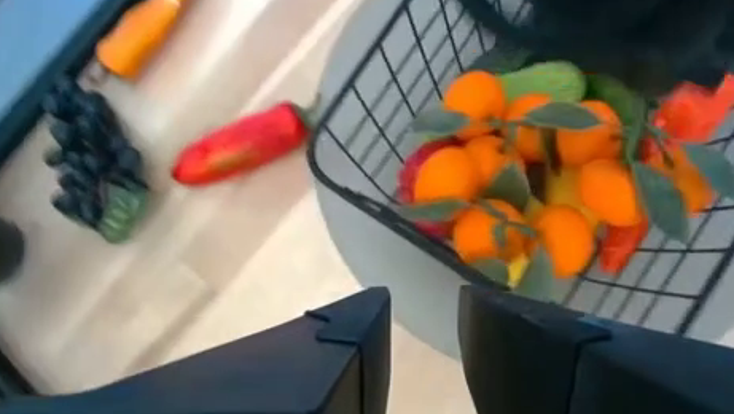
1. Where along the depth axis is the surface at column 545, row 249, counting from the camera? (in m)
0.297 metres
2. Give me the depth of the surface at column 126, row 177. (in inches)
16.5 inches
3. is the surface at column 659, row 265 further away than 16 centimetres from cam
Yes
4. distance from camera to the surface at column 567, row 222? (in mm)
304 millimetres
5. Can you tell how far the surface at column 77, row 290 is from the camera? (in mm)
432 millimetres
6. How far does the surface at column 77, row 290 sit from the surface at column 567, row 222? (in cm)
39.0 centimetres
